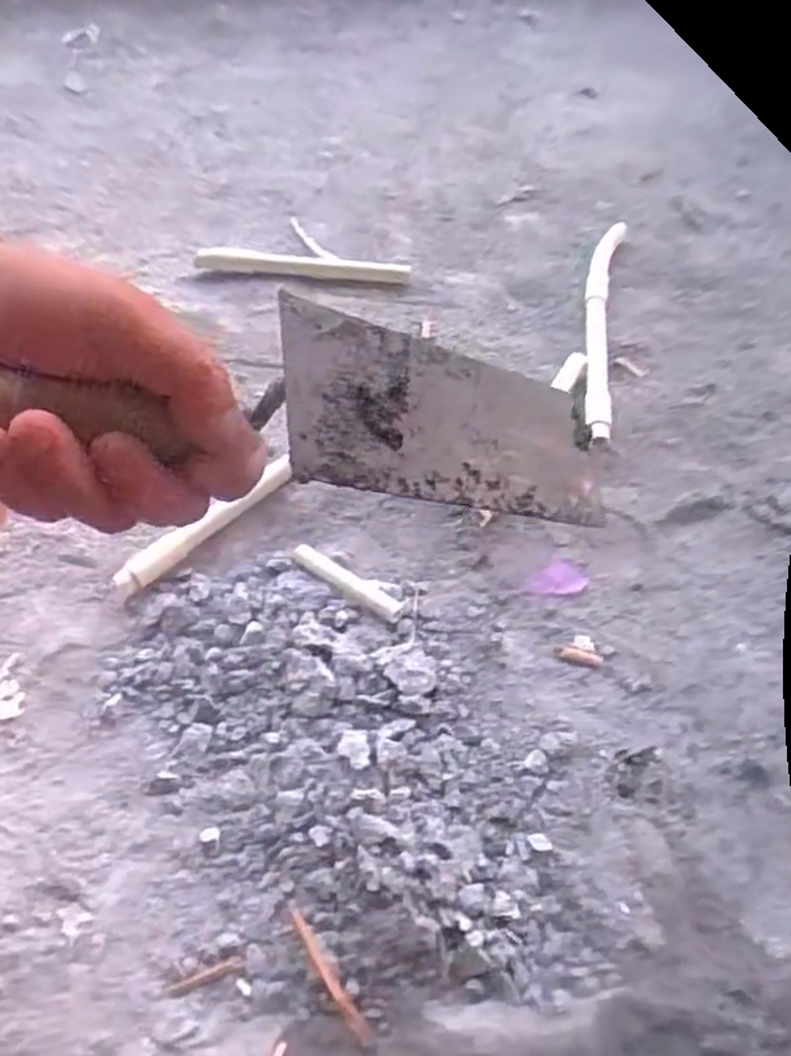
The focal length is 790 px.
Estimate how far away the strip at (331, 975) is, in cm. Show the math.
Edges: (289, 907), (370, 1046)
Physical size ≈ 10.2 cm
Apparent size = √((370 − 289)² + (1046 − 907)²) = 161 px
Distance from the camera = focal length × physical size ÷ apparent size = 790 × 10.2 ÷ 161 = 50.0 cm
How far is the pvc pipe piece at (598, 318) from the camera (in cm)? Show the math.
Edges: (610, 227), (594, 442)
Physical size ≈ 23.3 cm
Apparent size = √((610 − 594)² + (442 − 227)²) = 216 px
Distance from the camera = focal length × physical size ÷ apparent size = 790 × 23.3 ÷ 216 = 85.2 cm
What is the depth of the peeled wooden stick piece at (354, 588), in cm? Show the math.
Edges: (293, 549), (400, 616)
Physical size ≈ 10.6 cm
Apparent size = √((400 − 293)² + (616 − 549)²) = 126 px
Distance from the camera = focal length × physical size ÷ apparent size = 790 × 10.6 ÷ 126 = 66.5 cm
